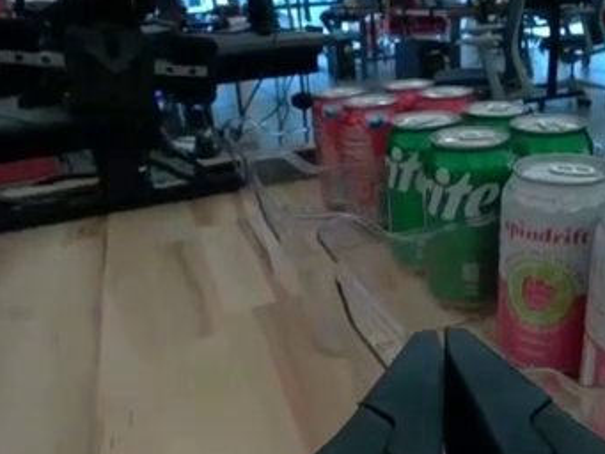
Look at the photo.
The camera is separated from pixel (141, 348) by 42.8 centimeters.
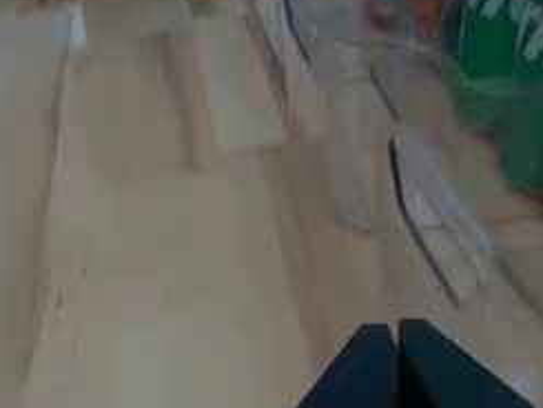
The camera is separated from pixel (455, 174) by 40.2 centimeters.
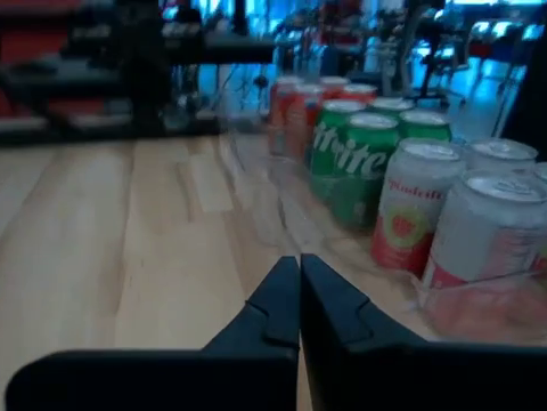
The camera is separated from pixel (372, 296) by 34.4 centimeters.
